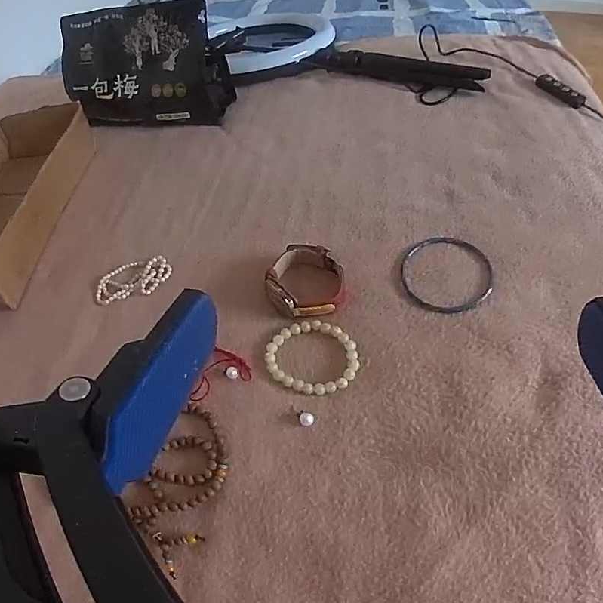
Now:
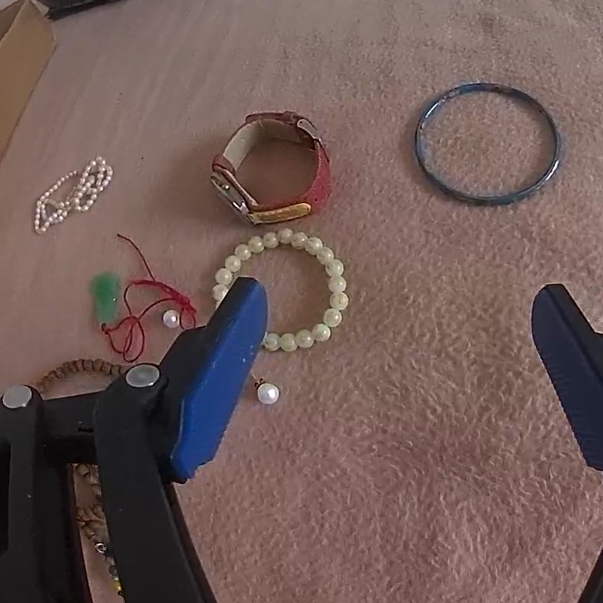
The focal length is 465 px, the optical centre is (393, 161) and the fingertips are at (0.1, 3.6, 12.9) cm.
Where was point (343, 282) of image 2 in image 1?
[356, 354]
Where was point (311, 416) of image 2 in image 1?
[335, 433]
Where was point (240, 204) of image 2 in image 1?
[288, 302]
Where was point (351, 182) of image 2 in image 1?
[359, 294]
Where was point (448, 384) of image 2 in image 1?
[423, 413]
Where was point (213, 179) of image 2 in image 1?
[267, 284]
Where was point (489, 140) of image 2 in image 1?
[448, 274]
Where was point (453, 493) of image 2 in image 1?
[428, 478]
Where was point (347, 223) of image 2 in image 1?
[356, 318]
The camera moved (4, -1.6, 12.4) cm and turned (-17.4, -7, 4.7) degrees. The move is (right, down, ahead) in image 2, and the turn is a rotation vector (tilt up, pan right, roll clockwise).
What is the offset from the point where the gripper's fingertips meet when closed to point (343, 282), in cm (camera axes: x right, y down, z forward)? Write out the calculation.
Same point in image 1: (356, 354)
Lens distortion: large, but it has little effect on this depth
Corrected for the turn = (356, 354) rotated by (17.4, 7, -4.7) degrees = (423, 203)
Disparity in x = 423 - 343 = 80 px
Pixels from centre = 423 - 393 = 30 px
Depth = (focal length * move right - pixels from centre * move ahead) / disparity = (465 * 4 - 30 * 12.4) / 80 = (1860 - 372) / 80 = 1488 / 80 = 18.6 cm
Right of the camera: about -2.0 cm
Down from the camera: about 5.0 cm
Offset = (right, down, depth) - fingertips = (-2.0, 5.0, 18.6) - (0.1, 3.6, 12.9) = (-2.1, 1.4, 5.7) cm
Between the fingers? no
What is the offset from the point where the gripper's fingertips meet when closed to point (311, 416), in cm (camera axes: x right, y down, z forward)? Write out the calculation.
Same point in image 1: (335, 433)
Lens distortion: too large to triangulate
Estimated depth: about 16.1 cm
Right of the camera: about -3.2 cm
Down from the camera: about 10.0 cm
Offset = (right, down, depth) - fingertips = (-3.2, 10.0, 16.1) - (0.1, 3.6, 12.9) = (-3.3, 6.4, 3.2) cm
Between the fingers? no
